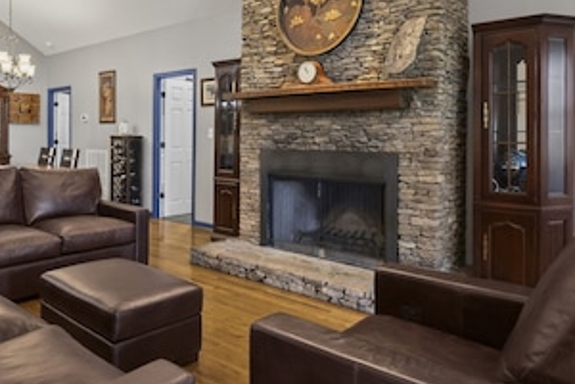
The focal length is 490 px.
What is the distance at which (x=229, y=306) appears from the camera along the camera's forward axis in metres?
3.63

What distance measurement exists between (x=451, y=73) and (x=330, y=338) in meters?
3.04

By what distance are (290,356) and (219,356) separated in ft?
4.54

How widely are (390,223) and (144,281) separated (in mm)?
2286

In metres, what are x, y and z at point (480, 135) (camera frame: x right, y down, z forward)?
(1.42, -0.46, 4.00)

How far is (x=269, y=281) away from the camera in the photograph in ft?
13.5

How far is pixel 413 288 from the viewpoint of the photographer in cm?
222

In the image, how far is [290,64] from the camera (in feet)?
15.1

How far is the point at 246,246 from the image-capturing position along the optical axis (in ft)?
15.6

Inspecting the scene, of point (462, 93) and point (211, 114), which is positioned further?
point (211, 114)

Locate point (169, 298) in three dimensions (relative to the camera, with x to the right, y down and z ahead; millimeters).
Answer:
(-603, 519, 2456)

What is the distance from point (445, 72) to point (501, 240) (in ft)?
4.33

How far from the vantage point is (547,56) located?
148 inches

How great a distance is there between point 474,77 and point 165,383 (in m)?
3.50

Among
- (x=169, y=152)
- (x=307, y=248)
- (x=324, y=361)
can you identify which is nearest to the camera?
(x=324, y=361)

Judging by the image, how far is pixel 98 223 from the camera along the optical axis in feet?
12.6

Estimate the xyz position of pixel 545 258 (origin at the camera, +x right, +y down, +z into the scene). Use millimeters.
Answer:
(1776, 436, 3905)

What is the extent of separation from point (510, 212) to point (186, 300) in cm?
256

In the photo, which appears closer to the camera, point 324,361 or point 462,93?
point 324,361

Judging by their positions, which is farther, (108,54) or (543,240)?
(108,54)

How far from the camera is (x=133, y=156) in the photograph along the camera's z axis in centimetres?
688

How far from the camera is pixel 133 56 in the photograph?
22.7 feet

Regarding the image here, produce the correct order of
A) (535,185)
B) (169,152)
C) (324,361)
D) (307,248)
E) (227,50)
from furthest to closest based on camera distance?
1. (169,152)
2. (227,50)
3. (307,248)
4. (535,185)
5. (324,361)
